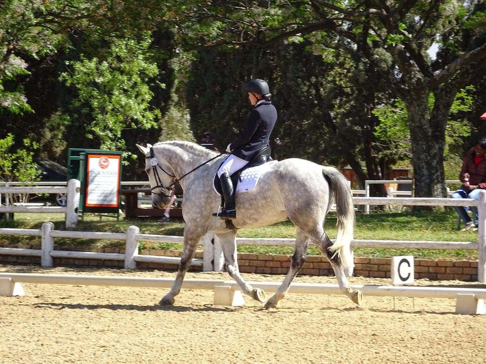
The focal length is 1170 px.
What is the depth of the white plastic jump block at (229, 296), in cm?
1348.4
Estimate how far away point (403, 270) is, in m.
13.62
